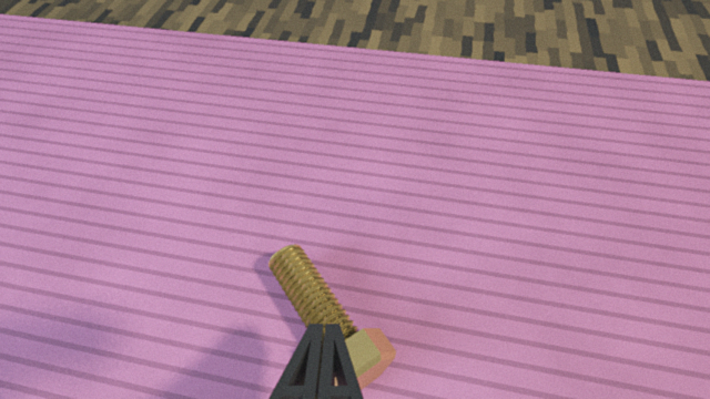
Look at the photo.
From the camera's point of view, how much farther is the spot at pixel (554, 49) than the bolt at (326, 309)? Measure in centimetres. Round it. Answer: Approx. 158 centimetres.
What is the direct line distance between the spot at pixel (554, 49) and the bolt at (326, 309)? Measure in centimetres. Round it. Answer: Approx. 193 centimetres.
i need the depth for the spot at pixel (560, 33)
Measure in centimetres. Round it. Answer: Approx. 183 centimetres.
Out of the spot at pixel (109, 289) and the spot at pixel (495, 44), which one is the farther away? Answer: The spot at pixel (495, 44).
